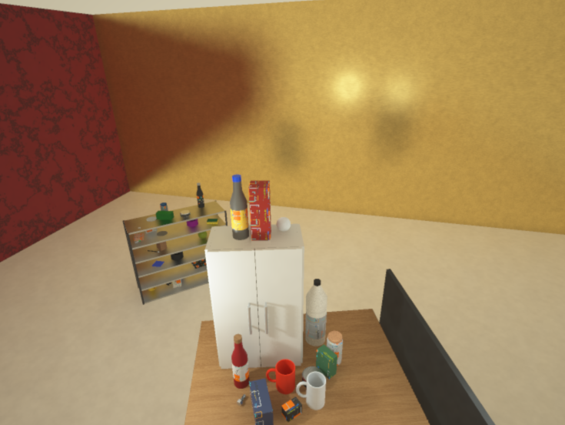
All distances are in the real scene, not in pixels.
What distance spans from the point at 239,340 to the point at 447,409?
73.3 cm

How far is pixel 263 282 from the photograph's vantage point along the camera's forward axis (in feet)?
3.966

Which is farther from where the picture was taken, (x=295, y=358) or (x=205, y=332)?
(x=205, y=332)

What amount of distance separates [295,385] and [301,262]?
507mm

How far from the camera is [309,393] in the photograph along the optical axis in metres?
1.201

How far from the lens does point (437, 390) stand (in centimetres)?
120.6

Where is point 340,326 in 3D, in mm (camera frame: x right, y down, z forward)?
(270, 530, 1591)

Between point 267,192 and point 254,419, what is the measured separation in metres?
0.782

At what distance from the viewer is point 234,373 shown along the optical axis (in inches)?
50.10

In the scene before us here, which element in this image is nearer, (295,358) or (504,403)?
(295,358)

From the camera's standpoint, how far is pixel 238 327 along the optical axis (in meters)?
1.290

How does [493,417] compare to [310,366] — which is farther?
[493,417]

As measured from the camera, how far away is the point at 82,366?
2387mm

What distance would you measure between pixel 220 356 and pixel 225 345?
6.5 cm

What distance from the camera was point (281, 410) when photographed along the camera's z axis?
1.199 metres

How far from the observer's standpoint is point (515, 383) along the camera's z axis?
225.5 cm

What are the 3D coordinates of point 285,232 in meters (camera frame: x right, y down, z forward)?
(0.010, 0.076, 1.266)
